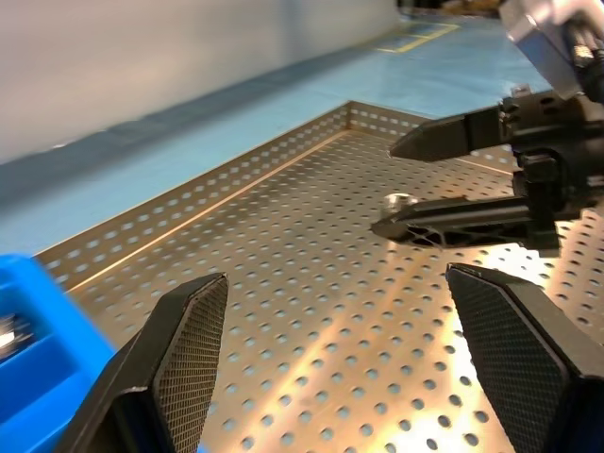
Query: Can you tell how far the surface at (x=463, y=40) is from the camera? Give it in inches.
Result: 36.7 inches
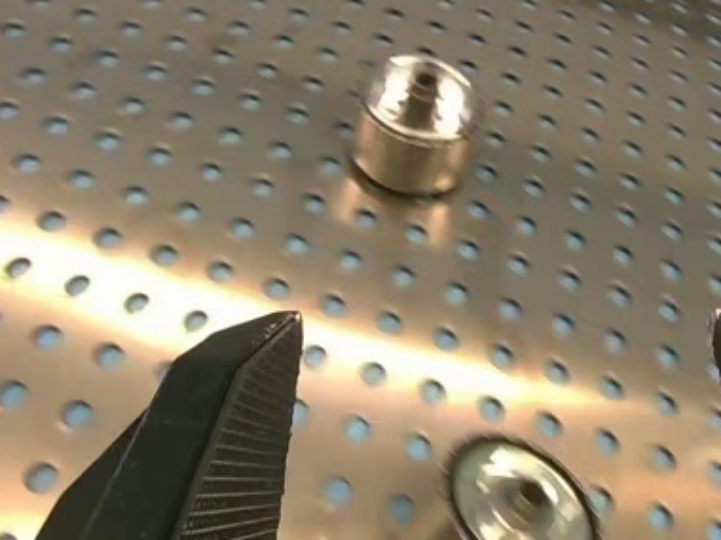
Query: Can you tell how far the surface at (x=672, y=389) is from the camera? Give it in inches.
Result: 8.2 inches
